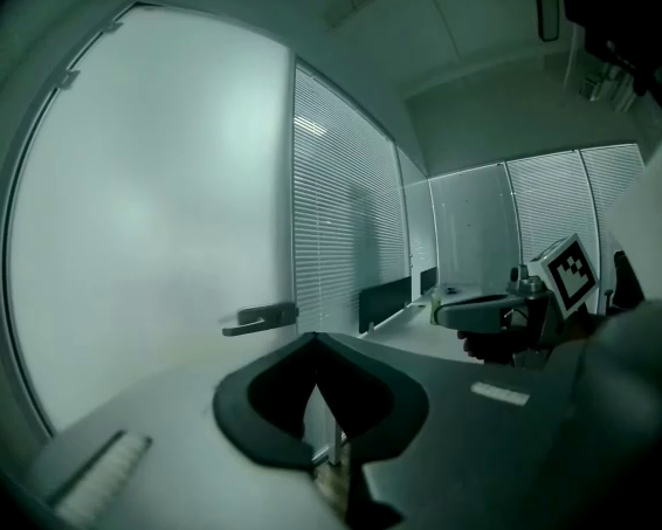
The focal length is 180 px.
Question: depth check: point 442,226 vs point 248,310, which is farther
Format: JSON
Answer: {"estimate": "point 442,226"}

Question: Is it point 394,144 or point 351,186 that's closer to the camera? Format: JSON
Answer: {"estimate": "point 351,186"}

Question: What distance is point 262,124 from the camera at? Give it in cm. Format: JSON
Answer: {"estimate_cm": 53}

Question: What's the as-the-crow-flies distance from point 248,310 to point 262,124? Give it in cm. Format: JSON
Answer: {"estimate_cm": 68}

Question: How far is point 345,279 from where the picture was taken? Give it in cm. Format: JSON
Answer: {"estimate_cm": 89}

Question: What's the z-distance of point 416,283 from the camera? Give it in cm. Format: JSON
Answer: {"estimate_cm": 164}

